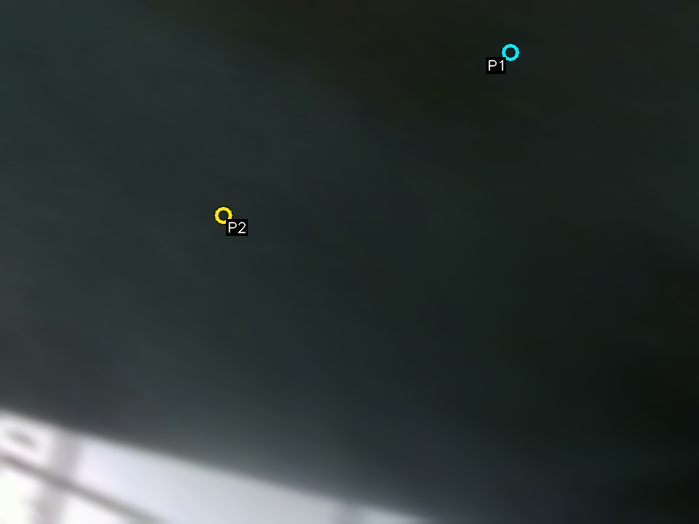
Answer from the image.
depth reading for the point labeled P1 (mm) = 106
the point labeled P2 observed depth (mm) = 124
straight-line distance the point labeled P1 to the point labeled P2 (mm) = 44
